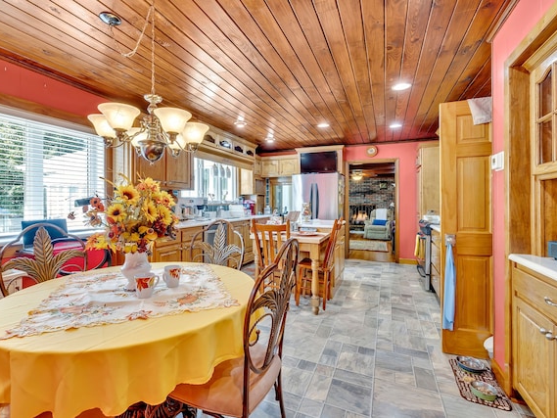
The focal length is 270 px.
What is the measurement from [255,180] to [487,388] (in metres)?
5.09

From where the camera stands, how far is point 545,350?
52.4 inches

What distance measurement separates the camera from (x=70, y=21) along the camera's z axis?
178 centimetres

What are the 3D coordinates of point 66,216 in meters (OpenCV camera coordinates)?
(-2.20, 0.08, 2.74)

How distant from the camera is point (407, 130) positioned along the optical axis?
4758 mm

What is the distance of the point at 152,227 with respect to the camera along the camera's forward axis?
135 cm

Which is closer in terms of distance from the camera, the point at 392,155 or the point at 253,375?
the point at 253,375

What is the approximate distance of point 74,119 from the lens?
8.88 ft

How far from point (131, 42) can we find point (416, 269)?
16.8ft

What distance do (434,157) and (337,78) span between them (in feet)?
8.80

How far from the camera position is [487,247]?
2.10 metres

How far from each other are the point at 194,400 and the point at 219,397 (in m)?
0.10

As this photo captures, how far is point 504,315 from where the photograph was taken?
176 cm

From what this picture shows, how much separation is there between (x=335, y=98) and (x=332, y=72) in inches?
26.4

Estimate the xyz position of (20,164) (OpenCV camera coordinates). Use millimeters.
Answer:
(-2357, -402, 2400)

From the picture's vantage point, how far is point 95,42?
2.03 m

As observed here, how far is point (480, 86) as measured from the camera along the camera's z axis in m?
3.03

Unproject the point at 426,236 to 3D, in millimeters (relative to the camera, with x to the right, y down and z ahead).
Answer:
(1998, 371, 3752)

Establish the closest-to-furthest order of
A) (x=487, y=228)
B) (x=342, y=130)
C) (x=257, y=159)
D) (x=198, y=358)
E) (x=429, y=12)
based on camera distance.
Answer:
(x=198, y=358) → (x=429, y=12) → (x=487, y=228) → (x=342, y=130) → (x=257, y=159)

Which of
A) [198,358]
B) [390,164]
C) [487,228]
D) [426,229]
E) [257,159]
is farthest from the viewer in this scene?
[390,164]

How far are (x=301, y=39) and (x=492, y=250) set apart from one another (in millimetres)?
2113

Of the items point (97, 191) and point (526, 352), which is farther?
point (97, 191)

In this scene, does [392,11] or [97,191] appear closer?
[392,11]
